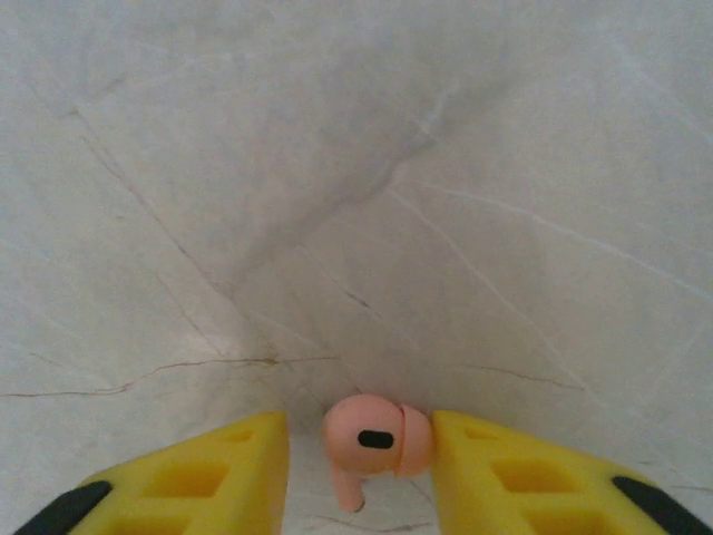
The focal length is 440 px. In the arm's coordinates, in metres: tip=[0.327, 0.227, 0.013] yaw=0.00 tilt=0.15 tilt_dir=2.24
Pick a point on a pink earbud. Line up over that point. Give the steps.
Pink earbud: pixel (374, 435)
Spot straight below the gripper: (358, 434)
Error right in the picture ≈ 0.004 m
Error up in the picture ≈ 0.006 m
Picture right, in the arm's axes = (cos(yaw), sin(yaw)) = (cos(0.00), sin(0.00)) = (1.000, 0.000)
Picture up, in the arm's axes = (-sin(yaw), cos(yaw)) = (0.000, 1.000)
Move = error right * picture right + error up * picture up = 0.004 * (1.000, 0.000) + 0.006 * (0.000, 1.000) = (0.004, 0.006) m
Target = tip + move = (0.327, 0.227) + (0.004, 0.006) = (0.331, 0.233) m
Distance to move = sqrt(0.004^2 + 0.006^2) = 0.007 m
Lined up already (within 0.02 m)? 0.007 < 0.02, so yes
